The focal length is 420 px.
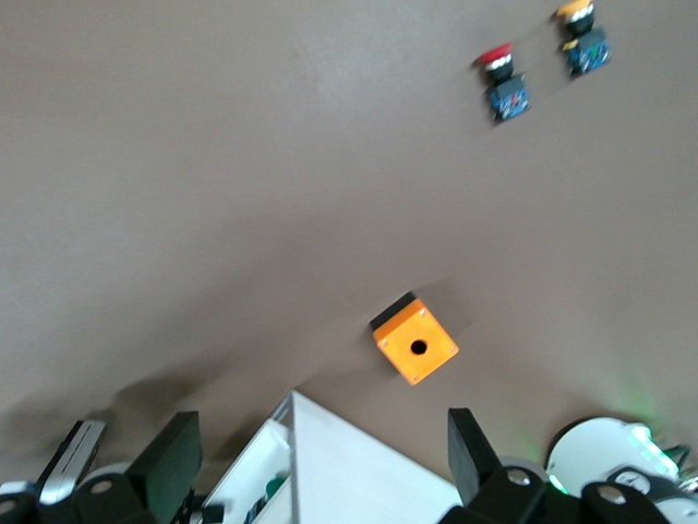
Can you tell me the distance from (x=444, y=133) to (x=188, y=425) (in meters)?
0.456

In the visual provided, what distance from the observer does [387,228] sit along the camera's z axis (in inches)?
20.90

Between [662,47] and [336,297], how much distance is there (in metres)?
0.505

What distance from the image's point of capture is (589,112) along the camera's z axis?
522 mm

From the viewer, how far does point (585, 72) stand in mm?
486

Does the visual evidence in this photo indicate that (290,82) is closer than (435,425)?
Yes

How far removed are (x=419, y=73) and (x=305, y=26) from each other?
13.7 cm

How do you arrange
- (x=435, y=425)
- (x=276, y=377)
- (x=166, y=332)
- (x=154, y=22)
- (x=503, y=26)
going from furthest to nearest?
(x=435, y=425) → (x=276, y=377) → (x=166, y=332) → (x=503, y=26) → (x=154, y=22)

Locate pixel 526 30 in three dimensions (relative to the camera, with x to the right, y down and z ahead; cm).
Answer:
(20.3, -27.2, 48.7)

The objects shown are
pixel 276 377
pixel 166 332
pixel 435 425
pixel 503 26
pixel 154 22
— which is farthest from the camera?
pixel 435 425

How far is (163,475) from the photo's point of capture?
120 millimetres

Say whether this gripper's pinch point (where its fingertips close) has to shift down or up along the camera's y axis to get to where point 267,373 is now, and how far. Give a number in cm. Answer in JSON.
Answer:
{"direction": "down", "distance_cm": 8.7}

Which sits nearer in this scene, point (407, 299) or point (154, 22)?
point (154, 22)

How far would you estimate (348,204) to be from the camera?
1.696ft

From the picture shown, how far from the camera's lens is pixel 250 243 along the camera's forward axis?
1.690ft

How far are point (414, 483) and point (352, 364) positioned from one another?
18.3 cm

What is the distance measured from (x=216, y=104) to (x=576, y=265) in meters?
0.507

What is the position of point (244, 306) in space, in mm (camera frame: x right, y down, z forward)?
(-135, 54, 535)

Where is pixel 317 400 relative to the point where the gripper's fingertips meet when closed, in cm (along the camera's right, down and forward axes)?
(-3.6, 12.9, 42.0)

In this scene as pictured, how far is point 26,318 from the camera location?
0.505 meters

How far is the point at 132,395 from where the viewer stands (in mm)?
548

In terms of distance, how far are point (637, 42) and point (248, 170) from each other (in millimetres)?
493

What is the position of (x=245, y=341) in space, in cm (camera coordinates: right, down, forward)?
(-13.7, 10.0, 54.8)

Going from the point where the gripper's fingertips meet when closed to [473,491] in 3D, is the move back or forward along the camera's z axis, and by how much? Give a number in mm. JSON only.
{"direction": "back", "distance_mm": 47}

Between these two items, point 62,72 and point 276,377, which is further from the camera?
point 276,377

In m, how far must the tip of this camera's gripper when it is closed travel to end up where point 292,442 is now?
0.338

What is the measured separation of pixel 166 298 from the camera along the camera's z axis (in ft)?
1.706
